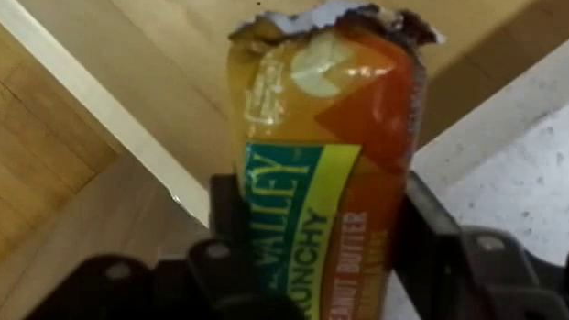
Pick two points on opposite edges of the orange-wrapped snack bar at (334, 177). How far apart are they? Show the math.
Actual size ≈ 3.7 cm
Endpoints: (237, 158), (403, 191)
Size in pixels = √((403 − 237)² + (191 − 158)²) = 169 px
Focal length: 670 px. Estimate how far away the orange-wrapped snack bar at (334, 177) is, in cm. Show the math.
Distance from the camera = focal length × actual size ÷ size in pixels = 670 × 3.7 ÷ 169 = 14.7 cm
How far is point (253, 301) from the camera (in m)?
0.10
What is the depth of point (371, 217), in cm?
14.6
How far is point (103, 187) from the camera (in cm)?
101.6
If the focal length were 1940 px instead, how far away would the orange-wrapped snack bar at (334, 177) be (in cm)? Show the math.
Distance from the camera = focal length × actual size ÷ size in pixels = 1940 × 3.7 ÷ 169 = 42.5 cm
